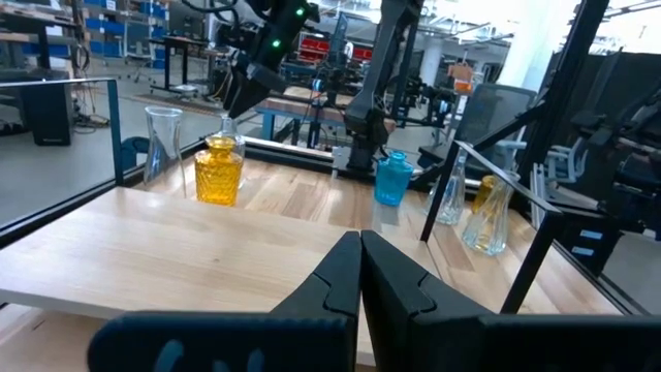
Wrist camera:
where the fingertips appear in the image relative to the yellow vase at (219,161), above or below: below
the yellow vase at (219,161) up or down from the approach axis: down
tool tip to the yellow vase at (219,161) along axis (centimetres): 39
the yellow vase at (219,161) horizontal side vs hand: left
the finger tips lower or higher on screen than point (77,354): higher
